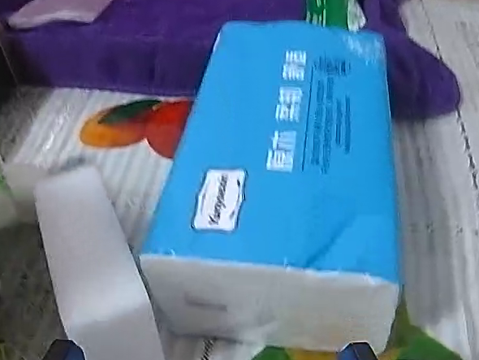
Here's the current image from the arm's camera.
Real dimensions only: which is smaller, the white foam block at (103, 301) or the blue tissue pack? -> The white foam block
In the image, to move the white foam block at (103, 301) to the purple towel at (153, 41), is the direction down or up? -> Up
Moving the blue tissue pack toward the purple towel at (153, 41): is that a move to the left or to the right in this view? -> Left
